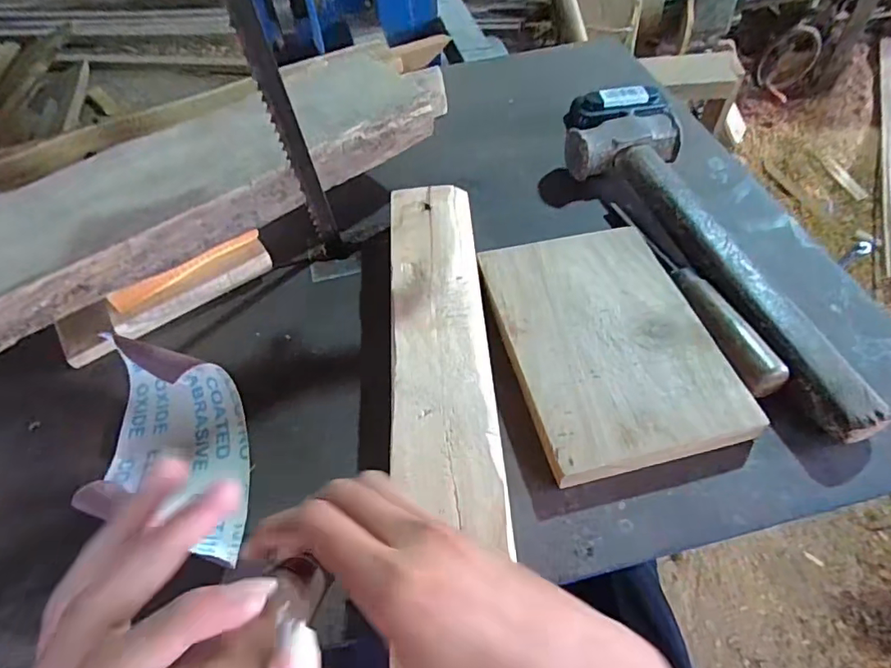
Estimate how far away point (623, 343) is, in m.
0.40
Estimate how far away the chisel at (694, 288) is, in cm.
43.1
